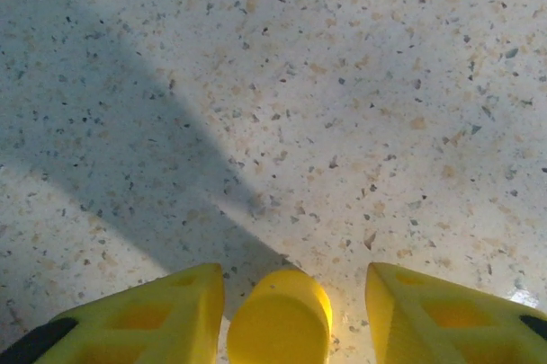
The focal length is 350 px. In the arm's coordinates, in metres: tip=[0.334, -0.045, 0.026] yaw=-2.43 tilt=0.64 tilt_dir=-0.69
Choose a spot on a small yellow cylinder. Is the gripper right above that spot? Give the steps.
Small yellow cylinder: pixel (281, 324)
Where the gripper would land: (294, 282)
Error right in the image ~ -0.002 m
Error up in the image ~ -0.008 m
Image right, in the arm's axes = (cos(yaw), sin(yaw)) = (cos(-2.43), sin(-2.43)) = (-0.757, -0.653)
Image up, in the arm's axes = (-sin(yaw), cos(yaw)) = (0.653, -0.757)
Move = error right * image right + error up * image up = -0.002 * (-0.757, -0.653) + (-0.008) * (0.653, -0.757) = (-0.004, 0.007) m
Goal = tip + move = (0.334, -0.045) + (-0.004, 0.007) = (0.330, -0.038) m
Distance to move = sqrt((-0.004)**2 + 0.007**2) = 0.008 m
Lined up (within 0.02 m)? 0.008 < 0.02, so yes
